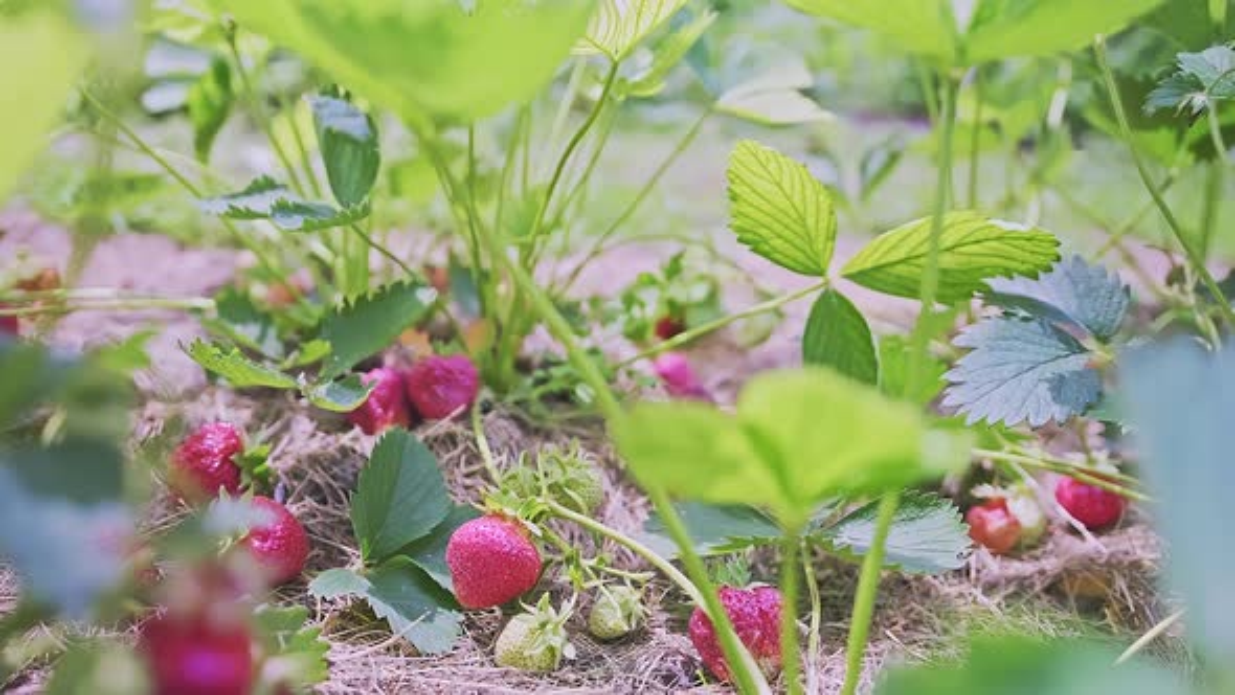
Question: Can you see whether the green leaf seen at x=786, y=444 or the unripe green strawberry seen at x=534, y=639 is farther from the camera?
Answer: the unripe green strawberry

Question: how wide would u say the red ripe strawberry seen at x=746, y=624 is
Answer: 1.1 in

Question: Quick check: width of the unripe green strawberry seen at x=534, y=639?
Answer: 0.8 in

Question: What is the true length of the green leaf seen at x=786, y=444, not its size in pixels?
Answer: 3.0 in

